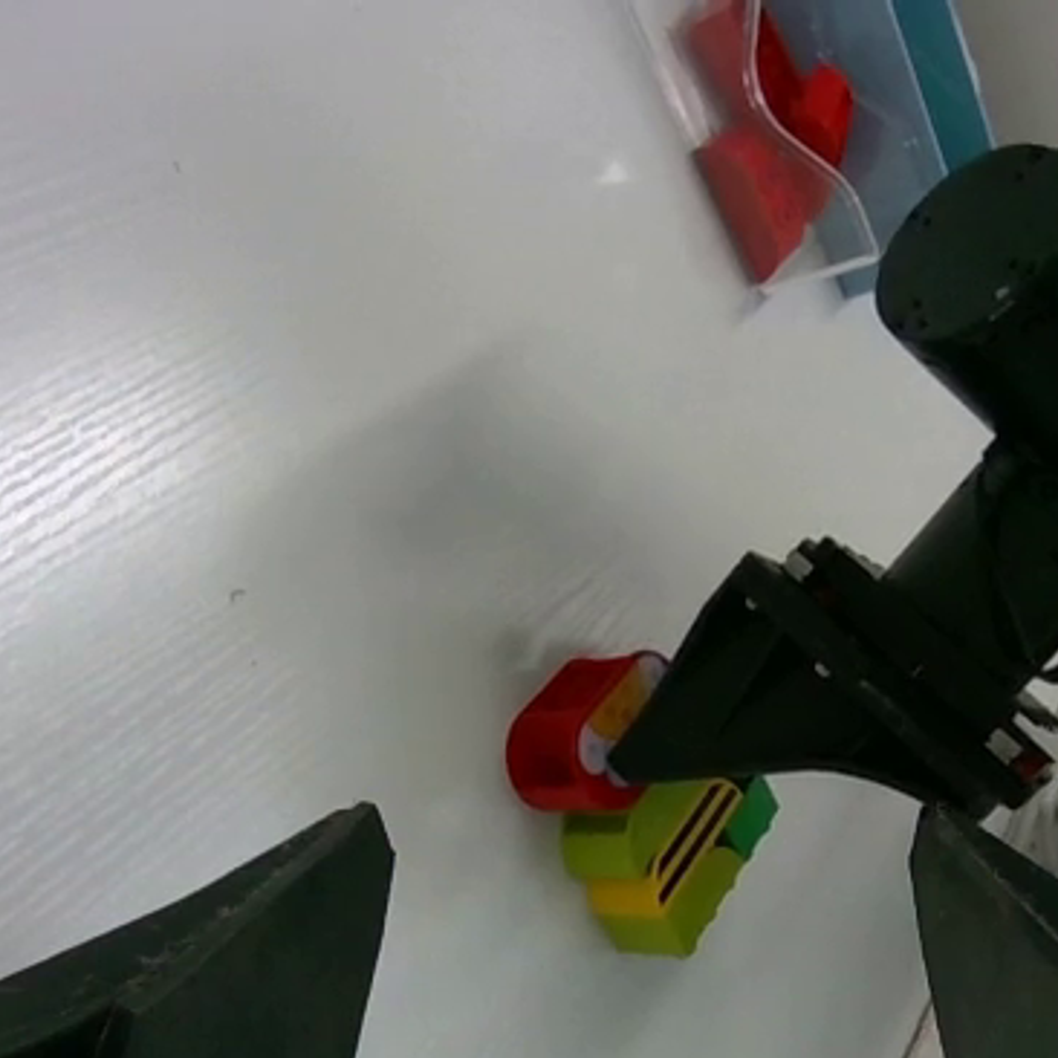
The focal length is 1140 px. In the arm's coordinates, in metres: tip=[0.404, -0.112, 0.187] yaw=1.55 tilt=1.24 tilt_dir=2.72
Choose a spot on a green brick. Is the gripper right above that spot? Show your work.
Green brick: at (758, 807)
Where the gripper would land: (83, 869)
Offset right in the image ~ 0.234 m
Offset up in the image ~ 0.028 m
Image right, in the arm's axes = (cos(yaw), sin(yaw)) = (cos(1.55), sin(1.55)) = (0.021, 1.000)
Image up, in the arm's axes = (-sin(yaw), cos(yaw)) = (-1.000, 0.021)
Move = offset right * image right + offset up * image up = 0.234 * (0.021, 1.000) + 0.028 * (-1.000, 0.021) = (-0.023, 0.235) m
Goal = tip + move = (0.404, -0.112) + (-0.023, 0.235) = (0.381, 0.123) m
Distance to move = sqrt((-0.023)**2 + 0.235**2) = 0.236 m
Lined up (within 0.02 m)? 0.236 >= 0.02, so no
